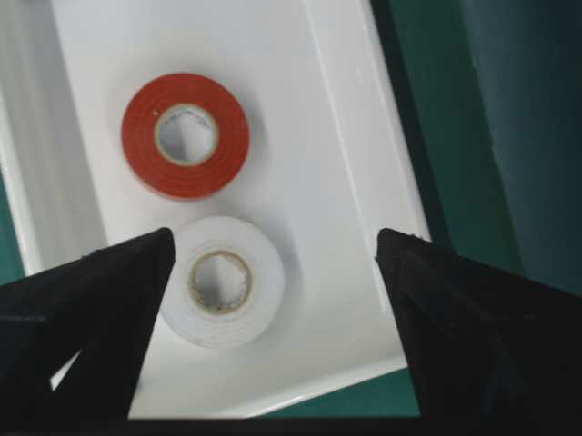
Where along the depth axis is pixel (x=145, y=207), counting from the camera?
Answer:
Along the camera's viewing axis, pixel (x=145, y=207) is 13.6 in out.
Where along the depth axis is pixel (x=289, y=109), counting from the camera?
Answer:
Along the camera's viewing axis, pixel (x=289, y=109) is 14.8 in out.
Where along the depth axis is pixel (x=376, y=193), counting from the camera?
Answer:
Along the camera's viewing axis, pixel (x=376, y=193) is 14.5 in out.
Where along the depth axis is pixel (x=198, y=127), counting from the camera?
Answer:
Along the camera's viewing axis, pixel (x=198, y=127) is 13.9 in out.
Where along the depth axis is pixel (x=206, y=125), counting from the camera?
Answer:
Along the camera's viewing axis, pixel (x=206, y=125) is 13.8 in out.
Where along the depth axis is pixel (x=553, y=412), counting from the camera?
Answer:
Along the camera's viewing axis, pixel (x=553, y=412) is 3.0 in out.
